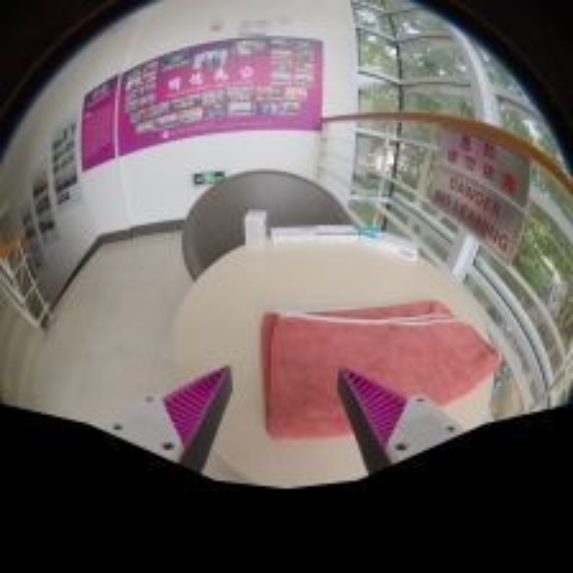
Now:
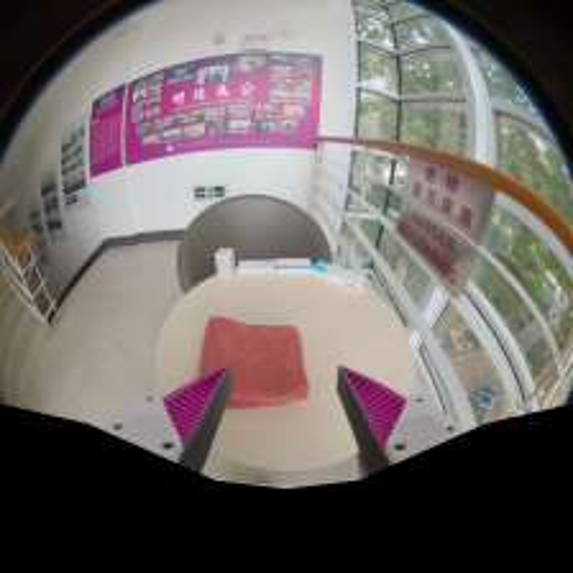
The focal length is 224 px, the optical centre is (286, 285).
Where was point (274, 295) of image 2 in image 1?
[325, 264]
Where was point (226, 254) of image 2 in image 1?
[258, 217]
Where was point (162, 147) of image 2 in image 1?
[157, 134]
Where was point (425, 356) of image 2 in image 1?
hidden
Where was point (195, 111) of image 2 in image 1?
[192, 95]
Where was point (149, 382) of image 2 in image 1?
[155, 386]
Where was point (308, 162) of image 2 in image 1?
[312, 144]
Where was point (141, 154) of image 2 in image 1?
[136, 143]
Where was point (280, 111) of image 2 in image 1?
[281, 93]
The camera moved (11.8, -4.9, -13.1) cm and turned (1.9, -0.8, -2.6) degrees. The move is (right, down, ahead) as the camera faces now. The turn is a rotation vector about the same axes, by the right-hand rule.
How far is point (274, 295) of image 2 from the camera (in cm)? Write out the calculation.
In image 1: (325, 264)
Lens distortion: small
Corrected for the turn = (325, 264) rotated by (-1.9, 0.8, 2.6) degrees = (329, 273)
Disparity in x = 329 − 274 = 55 px
Pixels from centre = 329 − 286 = 43 px
Depth = (focal length × move right − pixels from centre × move ahead) ÷ disparity = (224 × 11.8 − 43 × (-13.1)) ÷ 55 = (2643.2 − (-563.3)) ÷ 55 = 3206.5 ÷ 55 = 58.3 cm
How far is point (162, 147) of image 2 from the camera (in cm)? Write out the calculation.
In image 1: (157, 134)
Lens distortion: too large to triangulate
Depth by eye ≈ 176.8 cm
